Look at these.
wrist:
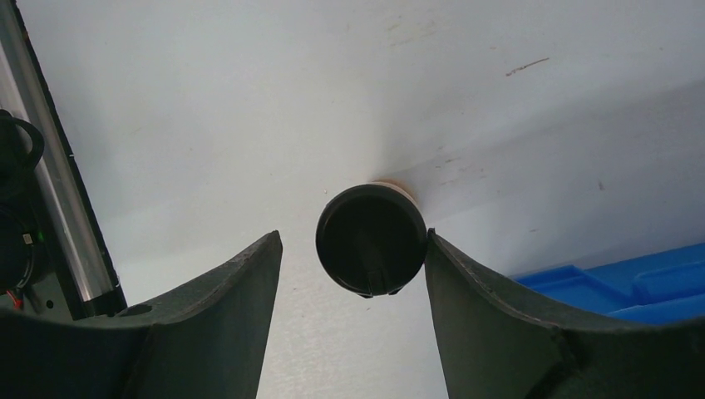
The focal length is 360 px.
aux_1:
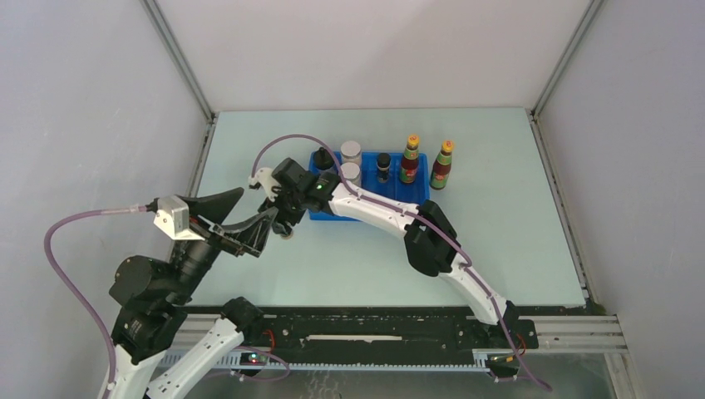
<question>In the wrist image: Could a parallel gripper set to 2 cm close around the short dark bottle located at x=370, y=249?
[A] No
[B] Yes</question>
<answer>A</answer>
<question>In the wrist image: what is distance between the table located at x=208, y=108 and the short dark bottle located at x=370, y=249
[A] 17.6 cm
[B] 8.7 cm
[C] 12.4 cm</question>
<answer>A</answer>
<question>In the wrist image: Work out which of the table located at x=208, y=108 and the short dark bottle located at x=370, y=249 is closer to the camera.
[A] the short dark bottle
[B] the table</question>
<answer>A</answer>
